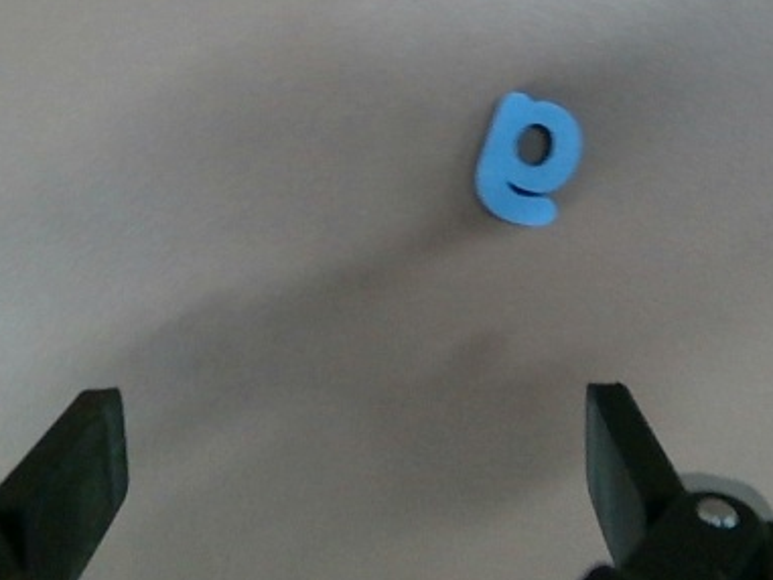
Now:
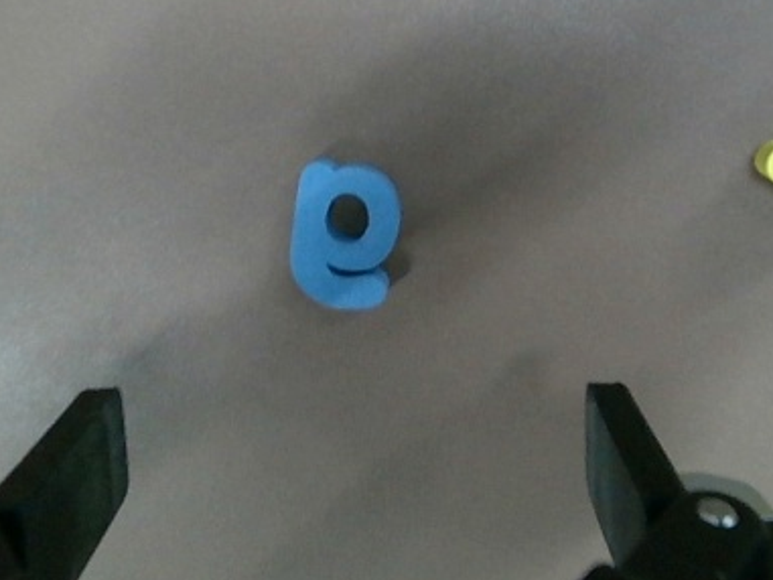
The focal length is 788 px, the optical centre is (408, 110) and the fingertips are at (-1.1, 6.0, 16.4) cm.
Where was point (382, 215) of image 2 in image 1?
[564, 147]
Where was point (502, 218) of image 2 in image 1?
[661, 171]
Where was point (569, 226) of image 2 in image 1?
[715, 189]
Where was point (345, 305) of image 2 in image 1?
[516, 219]
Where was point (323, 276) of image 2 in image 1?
[503, 191]
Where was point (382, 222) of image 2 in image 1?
[563, 153]
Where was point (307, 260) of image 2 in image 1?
[491, 175]
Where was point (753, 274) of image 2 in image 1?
out of view
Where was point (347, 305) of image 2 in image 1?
[518, 220]
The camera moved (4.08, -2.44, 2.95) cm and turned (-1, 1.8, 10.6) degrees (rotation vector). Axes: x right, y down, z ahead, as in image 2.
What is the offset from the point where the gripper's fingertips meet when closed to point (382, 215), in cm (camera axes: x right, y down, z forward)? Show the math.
Same point in image 1: (564, 147)
Lens distortion: small
Corrected for the turn = (564, 147) rotated by (1, -1.8, -10.6) degrees = (541, 106)
Shift in x = 541 - 382 = 159 px
Pixels from centre = 541 - 408 = 133 px
Depth = (focal length * move right - pixels from centre * move ahead) / shift = (788 * 4.08 - 133 * 2.95) / 159 = (3215.04 - 392.35) / 159 = 2822.69 / 159 = 17.8 cm
Right of the camera = (x - centre x) * depth / focal length = (382 - 408) * 17.8 / 788 = -0.6 cm
Down from the camera = (y - centre y) * depth / focal length = (215 - 110) * 17.8 / 788 = 2.4 cm
From the fingertips = (right, down, depth) - fingertips = (-0.6, 2.4, 17.8) - (-1.1, 6.0, 16.4) = (0.5, -3.6, 1.4) cm
Would closing now pinch that exact spot? no
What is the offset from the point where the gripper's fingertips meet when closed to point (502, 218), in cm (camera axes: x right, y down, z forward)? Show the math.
Same point in image 1: (661, 171)
Lens distortion: small
Corrected for the turn = (661, 171) rotated by (1, -1.8, -10.6) degrees = (639, 112)
Shift in x = 639 - 502 = 137 px
Pixels from centre = 639 - 408 = 231 px
Depth = (focal length * move right - pixels from centre * move ahead) / shift = (788 * 4.08 - 231 * 2.95) / 137 = (3215.04 - 681.45) / 137 = 2533.59 / 137 = 18.5 cm
Right of the camera = (x - centre x) * depth / focal length = (502 - 408) * 18.5 / 788 = 2.2 cm
Down from the camera = (y - centre y) * depth / focal length = (218 - 110) * 18.5 / 788 = 2.5 cm
From the fingertips = (right, down, depth) - fingertips = (2.2, 2.5, 18.5) - (-1.1, 6.0, 16.4) = (3.3, -3.5, 2.1) cm
Would closing now pinch that exact spot? no
